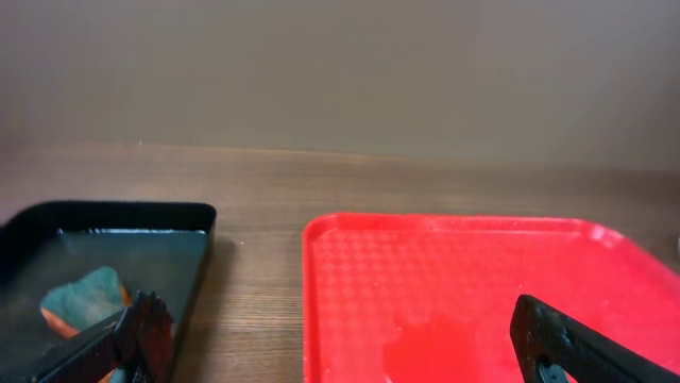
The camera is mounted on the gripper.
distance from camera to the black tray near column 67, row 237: 35.4 cm
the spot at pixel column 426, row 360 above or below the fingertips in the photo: below
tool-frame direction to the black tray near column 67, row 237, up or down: down
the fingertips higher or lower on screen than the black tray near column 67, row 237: lower
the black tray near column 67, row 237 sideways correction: left: 28.3 cm
